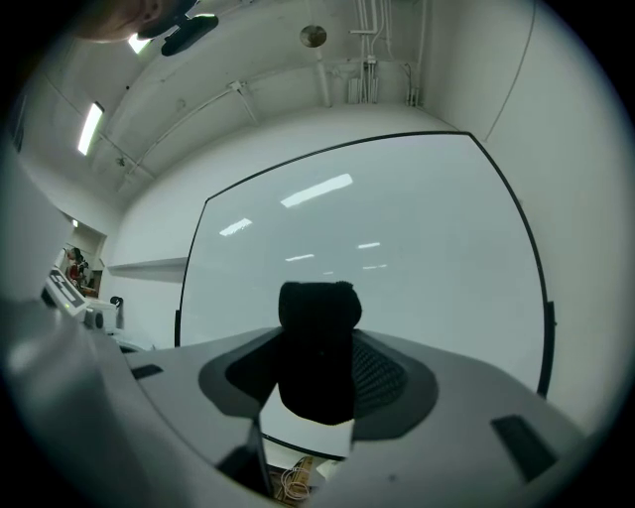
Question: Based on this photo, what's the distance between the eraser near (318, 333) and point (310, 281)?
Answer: Straight line: 24 centimetres.

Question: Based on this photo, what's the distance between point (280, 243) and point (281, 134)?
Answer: Straight line: 124 centimetres.

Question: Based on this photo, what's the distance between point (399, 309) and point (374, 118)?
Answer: Straight line: 147 centimetres.

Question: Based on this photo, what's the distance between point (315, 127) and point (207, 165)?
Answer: Straight line: 112 centimetres.

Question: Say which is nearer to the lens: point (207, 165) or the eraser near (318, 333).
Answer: That's the eraser near (318, 333).

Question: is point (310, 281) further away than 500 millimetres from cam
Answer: No

